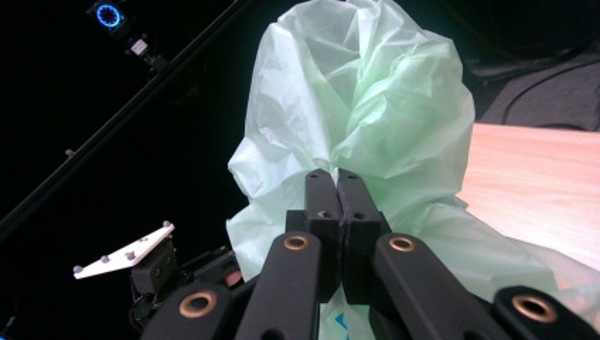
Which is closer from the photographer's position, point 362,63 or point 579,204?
point 362,63

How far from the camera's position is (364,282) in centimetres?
7.9

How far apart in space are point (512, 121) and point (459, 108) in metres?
1.471

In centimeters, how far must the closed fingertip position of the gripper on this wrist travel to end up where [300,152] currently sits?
2.5

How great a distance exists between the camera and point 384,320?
68 millimetres

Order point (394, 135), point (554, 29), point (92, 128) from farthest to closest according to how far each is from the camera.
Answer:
point (554, 29), point (92, 128), point (394, 135)

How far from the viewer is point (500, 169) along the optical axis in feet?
1.418

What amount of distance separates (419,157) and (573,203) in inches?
13.87

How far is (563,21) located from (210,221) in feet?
5.322

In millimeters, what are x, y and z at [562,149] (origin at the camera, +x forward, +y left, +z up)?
(396, -341, 26)

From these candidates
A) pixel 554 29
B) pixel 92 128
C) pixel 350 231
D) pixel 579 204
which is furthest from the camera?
pixel 554 29

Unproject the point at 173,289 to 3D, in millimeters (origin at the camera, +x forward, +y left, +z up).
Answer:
(307, 126, -120)

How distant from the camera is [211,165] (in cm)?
106.2

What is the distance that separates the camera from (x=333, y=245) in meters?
0.079

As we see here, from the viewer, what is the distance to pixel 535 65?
56.40 inches

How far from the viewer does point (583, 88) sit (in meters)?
1.211

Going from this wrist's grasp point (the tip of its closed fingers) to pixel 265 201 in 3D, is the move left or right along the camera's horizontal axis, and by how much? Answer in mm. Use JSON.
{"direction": "left", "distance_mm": 25}

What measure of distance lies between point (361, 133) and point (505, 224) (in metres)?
0.363

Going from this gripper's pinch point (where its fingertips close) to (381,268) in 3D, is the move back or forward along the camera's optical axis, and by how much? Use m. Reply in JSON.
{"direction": "back", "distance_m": 0.044}

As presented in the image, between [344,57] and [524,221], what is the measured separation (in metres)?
0.358

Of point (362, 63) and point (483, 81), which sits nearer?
point (362, 63)

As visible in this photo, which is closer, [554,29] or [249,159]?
[249,159]

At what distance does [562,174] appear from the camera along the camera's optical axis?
14.81 inches

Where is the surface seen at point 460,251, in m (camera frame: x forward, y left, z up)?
(0.118, -0.062, -0.032)

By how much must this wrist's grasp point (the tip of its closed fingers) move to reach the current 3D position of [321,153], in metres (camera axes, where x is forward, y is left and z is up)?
(0.004, 0.000, 0.013)

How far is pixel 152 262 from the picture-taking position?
0.973 ft
